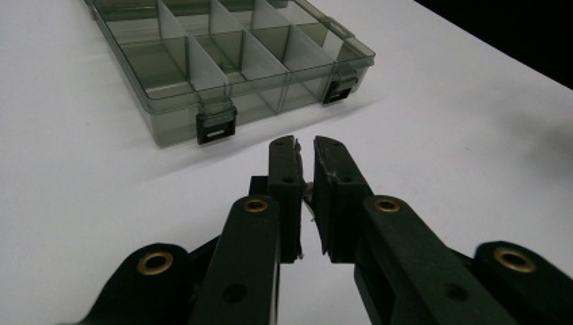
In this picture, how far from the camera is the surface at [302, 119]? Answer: 9.6in.
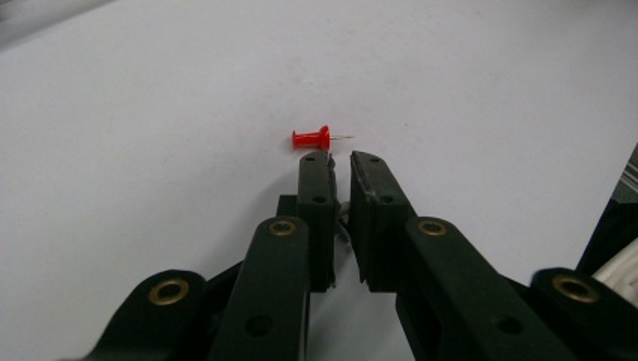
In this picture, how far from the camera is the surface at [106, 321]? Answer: 3.5in.
